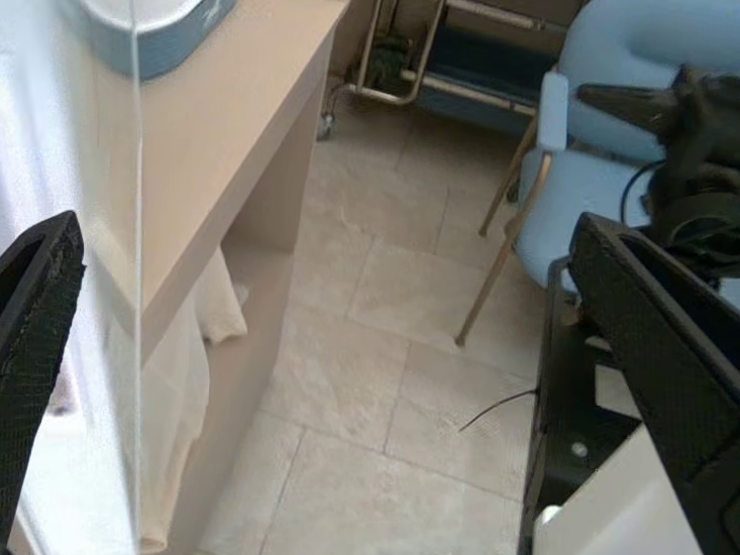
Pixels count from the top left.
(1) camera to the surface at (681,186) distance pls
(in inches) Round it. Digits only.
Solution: 23
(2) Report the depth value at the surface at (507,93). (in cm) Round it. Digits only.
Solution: 216
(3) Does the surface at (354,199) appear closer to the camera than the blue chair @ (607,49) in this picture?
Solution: No.
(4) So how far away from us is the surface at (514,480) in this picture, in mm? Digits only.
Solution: 1523
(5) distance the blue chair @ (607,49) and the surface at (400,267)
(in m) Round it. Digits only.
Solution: 0.75
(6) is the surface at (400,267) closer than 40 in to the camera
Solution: No.
